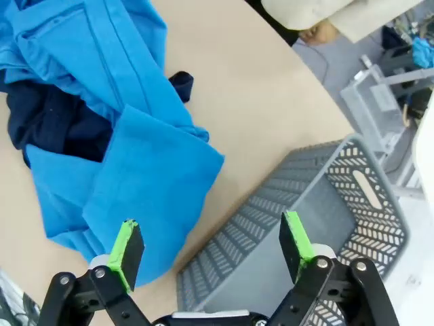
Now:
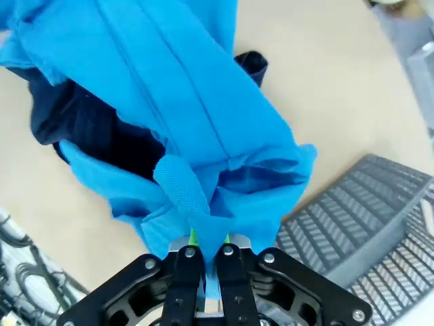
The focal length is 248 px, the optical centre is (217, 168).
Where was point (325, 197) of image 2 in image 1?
[261, 189]
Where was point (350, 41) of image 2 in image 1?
[261, 59]
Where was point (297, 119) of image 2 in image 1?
[224, 125]
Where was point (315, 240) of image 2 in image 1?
[255, 219]
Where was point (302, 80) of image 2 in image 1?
[224, 93]
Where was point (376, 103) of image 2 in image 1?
[292, 106]
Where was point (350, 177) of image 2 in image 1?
[280, 169]
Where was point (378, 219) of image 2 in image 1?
[304, 182]
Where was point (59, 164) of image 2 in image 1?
[23, 179]
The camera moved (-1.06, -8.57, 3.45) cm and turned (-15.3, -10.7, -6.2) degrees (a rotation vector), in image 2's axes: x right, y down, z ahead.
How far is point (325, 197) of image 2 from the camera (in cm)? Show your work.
Match in image 1: (261, 189)
Lens distortion: too large to triangulate
Estimated depth ≈ 28.5 cm
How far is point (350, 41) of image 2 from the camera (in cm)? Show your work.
Match in image 1: (261, 59)
Lens distortion: too large to triangulate
Estimated depth ≈ 23.9 cm
